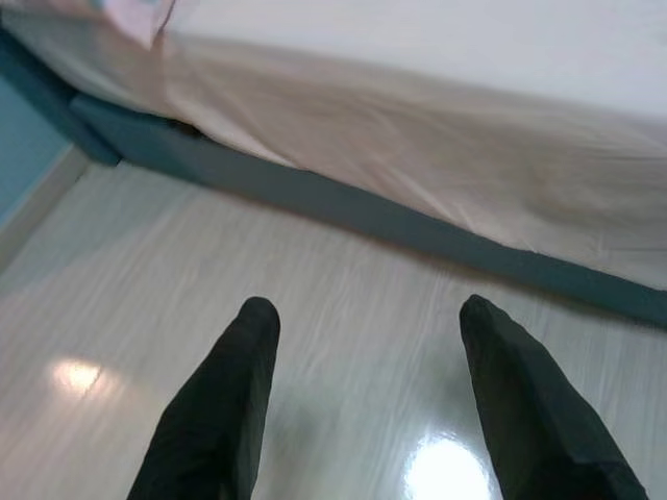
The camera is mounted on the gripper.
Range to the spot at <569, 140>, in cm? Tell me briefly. Measured from the camera, the spot at <569, 140> is 40.7 cm away.
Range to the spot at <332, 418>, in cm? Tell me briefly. Measured from the camera, the spot at <332, 418> is 69.8 cm away.
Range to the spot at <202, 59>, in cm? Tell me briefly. Measured from the camera, the spot at <202, 59> is 51.4 cm away.
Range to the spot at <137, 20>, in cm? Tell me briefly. Measured from the camera, the spot at <137, 20> is 46.4 cm away.
